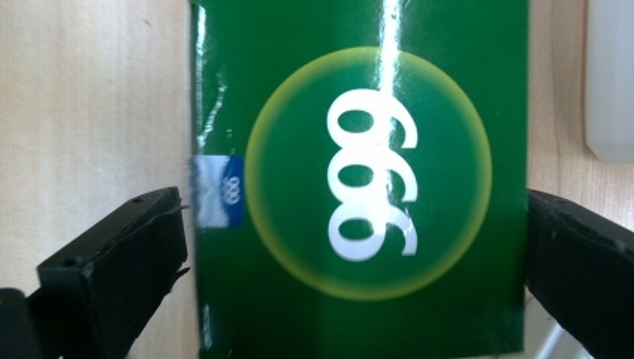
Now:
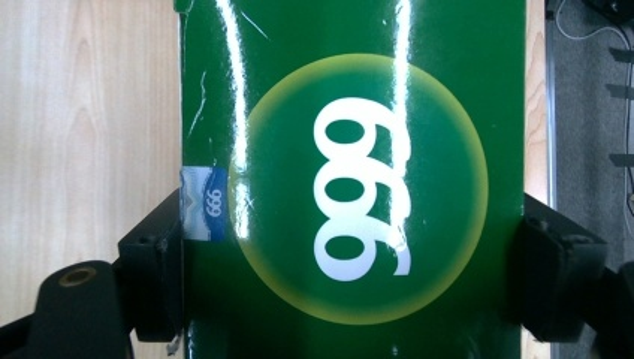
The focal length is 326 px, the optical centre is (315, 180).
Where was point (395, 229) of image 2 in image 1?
moved
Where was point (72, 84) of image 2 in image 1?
out of view
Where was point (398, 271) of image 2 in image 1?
moved
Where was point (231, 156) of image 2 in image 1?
moved
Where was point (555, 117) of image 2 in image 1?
out of view
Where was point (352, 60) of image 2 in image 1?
moved
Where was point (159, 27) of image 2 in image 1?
out of view
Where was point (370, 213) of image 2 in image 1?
moved
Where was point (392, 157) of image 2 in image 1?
moved
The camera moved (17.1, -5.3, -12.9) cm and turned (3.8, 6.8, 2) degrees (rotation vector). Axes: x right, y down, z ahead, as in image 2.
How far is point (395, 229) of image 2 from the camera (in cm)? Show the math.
Match in image 1: it moved, so can't triangulate
Estimated depth ~ 6.1 cm
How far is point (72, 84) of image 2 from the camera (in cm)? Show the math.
Match in image 1: out of view, so can't triangulate
Estimated depth ~ 27.4 cm
